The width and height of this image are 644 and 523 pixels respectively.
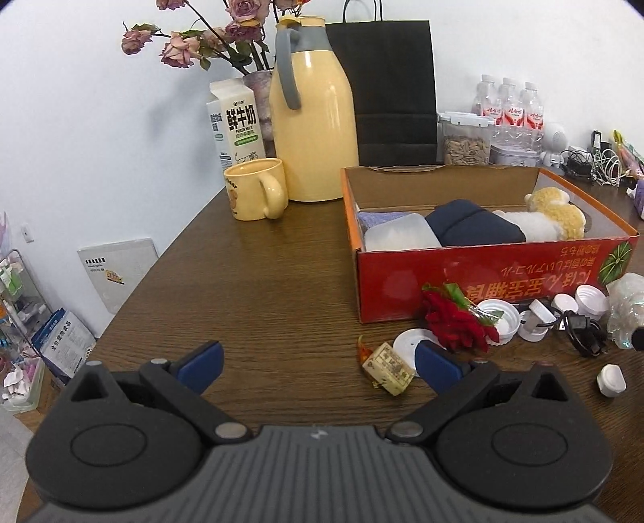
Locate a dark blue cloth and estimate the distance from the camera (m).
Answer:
[475, 225], 0.272 m

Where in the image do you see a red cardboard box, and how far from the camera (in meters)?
(483,276), 0.214 meters

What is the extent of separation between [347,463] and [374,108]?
0.60 m

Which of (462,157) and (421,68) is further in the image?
(462,157)

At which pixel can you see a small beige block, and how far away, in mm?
(389, 368), 185 mm

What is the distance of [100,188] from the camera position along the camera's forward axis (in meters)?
0.77

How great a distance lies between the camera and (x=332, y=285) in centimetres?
30.2

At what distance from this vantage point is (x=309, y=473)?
0.153ft

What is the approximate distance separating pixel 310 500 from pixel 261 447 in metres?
0.02

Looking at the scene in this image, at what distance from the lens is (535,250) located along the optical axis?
19.8 cm

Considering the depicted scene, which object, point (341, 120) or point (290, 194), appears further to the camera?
point (290, 194)

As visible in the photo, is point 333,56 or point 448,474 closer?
point 448,474

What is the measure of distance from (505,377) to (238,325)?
23.2 cm

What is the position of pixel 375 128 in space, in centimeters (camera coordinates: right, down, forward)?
(11.1, -27.9, 54.7)

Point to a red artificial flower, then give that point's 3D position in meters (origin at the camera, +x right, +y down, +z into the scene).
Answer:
(459, 322), at (0.093, 0.036, 0.184)

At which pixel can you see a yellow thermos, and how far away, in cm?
[314,117], 41.4 cm

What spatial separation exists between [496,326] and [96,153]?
41.73 inches

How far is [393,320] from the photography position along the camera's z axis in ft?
0.81

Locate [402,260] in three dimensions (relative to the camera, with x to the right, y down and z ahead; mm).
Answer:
(58, -6, 206)

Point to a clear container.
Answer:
[398, 232]

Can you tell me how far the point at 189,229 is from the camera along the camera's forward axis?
465 millimetres

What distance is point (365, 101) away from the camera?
1.716 ft

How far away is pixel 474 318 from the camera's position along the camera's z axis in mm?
185
